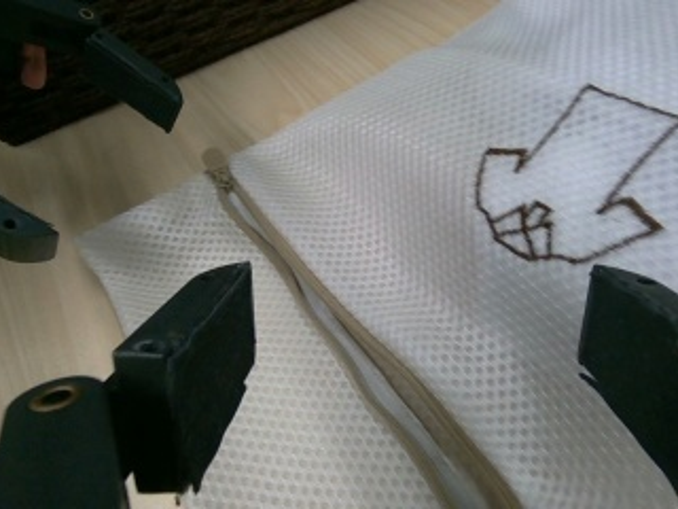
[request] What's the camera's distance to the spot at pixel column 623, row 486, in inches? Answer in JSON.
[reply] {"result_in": 4.6}
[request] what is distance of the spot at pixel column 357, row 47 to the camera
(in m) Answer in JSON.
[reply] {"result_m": 0.303}
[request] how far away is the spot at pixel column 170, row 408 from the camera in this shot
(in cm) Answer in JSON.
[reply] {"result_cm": 6.6}
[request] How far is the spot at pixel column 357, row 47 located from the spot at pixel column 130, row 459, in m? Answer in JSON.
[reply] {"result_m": 0.289}
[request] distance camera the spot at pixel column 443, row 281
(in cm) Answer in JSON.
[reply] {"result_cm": 17.4}
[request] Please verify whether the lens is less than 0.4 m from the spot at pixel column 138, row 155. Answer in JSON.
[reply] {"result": true}
